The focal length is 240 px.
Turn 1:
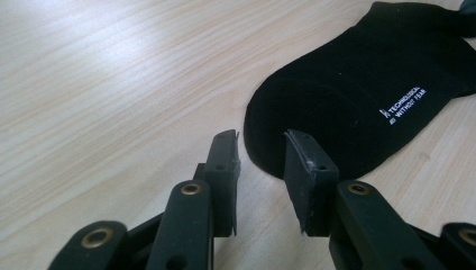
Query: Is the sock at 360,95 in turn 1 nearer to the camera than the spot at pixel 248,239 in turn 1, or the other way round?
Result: The spot at pixel 248,239 in turn 1
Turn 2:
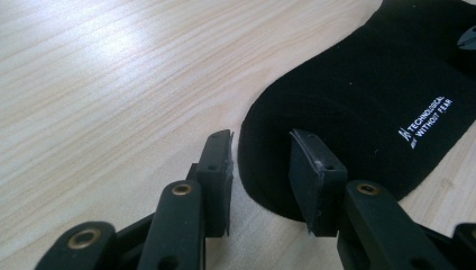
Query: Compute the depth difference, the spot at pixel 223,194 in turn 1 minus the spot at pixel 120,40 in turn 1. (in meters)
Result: Approx. -0.105 metres
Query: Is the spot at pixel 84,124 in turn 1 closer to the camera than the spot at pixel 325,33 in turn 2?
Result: Yes
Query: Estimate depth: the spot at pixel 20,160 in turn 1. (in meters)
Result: Approx. 0.124 metres
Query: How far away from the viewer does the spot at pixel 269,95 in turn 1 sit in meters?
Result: Approx. 0.143 metres
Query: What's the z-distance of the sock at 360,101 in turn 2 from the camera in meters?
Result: Approx. 0.122 metres
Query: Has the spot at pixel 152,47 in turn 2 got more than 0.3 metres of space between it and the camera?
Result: No
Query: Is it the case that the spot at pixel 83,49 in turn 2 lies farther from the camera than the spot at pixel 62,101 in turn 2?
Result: Yes
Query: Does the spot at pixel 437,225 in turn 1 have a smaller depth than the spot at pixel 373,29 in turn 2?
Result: Yes
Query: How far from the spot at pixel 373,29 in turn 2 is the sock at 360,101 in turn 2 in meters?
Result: Approx. 0.081 metres
